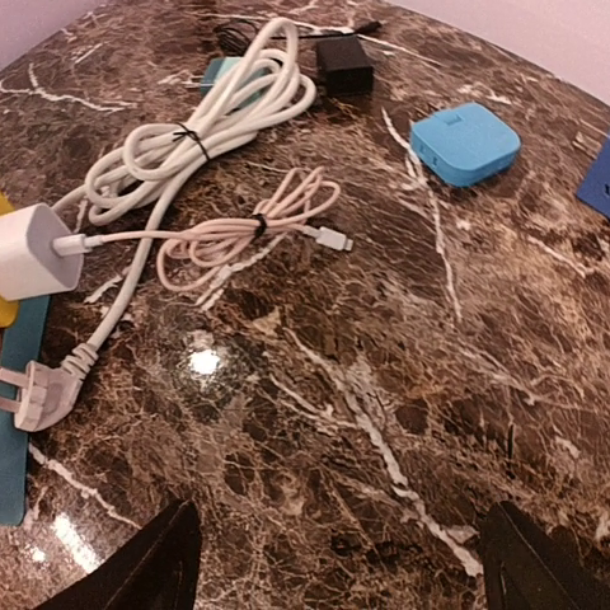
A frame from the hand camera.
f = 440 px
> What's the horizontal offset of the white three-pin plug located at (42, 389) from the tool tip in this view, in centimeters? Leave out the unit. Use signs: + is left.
+14.4
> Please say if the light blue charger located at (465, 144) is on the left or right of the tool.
right
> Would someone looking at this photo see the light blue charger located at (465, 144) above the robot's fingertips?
yes
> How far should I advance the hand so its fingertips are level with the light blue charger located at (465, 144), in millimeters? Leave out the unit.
215
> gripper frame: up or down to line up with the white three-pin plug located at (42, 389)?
down
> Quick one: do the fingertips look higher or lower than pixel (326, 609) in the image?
higher
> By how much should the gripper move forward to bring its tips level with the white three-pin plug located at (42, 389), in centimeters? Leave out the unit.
7.6
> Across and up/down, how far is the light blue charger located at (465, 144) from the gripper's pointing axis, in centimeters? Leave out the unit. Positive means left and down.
(-7.8, -7.0)
